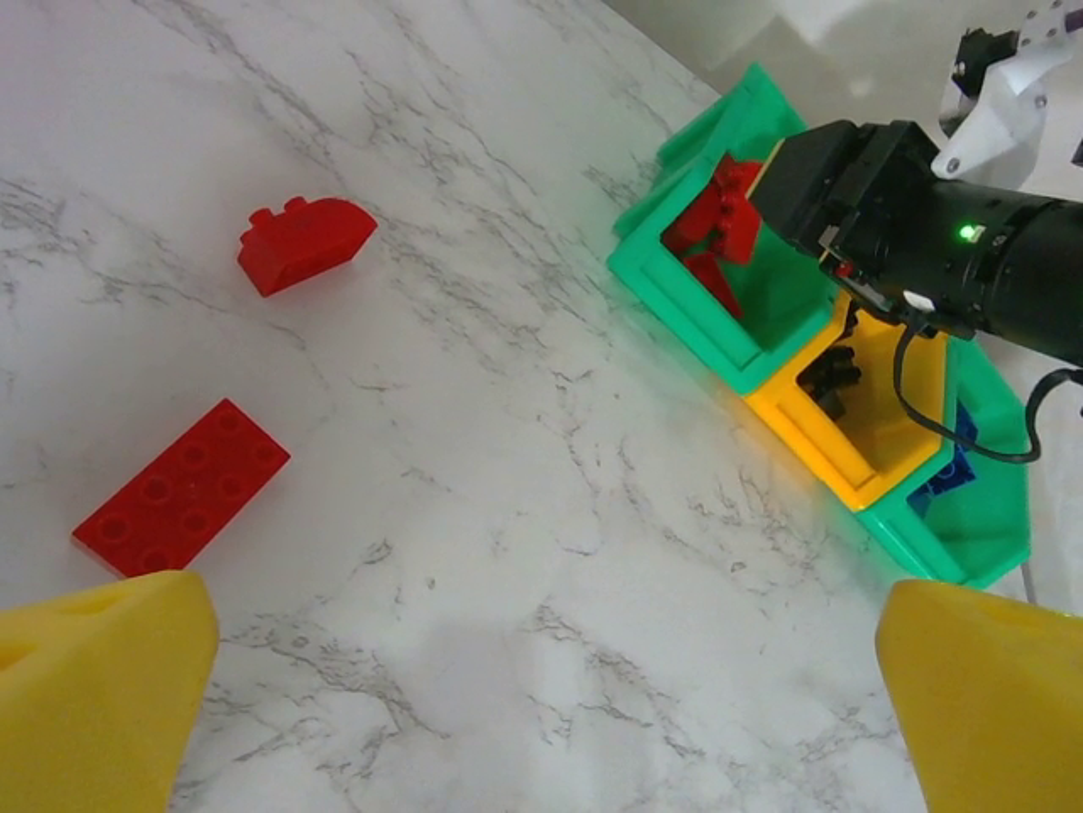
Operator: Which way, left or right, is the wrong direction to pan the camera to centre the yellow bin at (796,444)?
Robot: left
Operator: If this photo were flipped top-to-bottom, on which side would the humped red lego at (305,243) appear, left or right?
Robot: left
